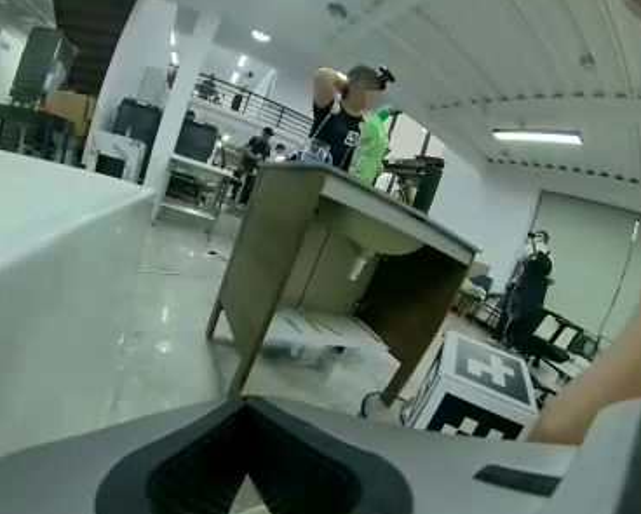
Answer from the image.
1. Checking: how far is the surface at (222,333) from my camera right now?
approx. 103.0cm
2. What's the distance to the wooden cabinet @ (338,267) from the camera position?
approx. 117.8cm
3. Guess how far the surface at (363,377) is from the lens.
approx. 117.6cm
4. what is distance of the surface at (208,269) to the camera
approx. 162.6cm
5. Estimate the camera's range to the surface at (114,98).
approx. 199.8cm
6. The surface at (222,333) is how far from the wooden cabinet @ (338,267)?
approx. 58.3cm
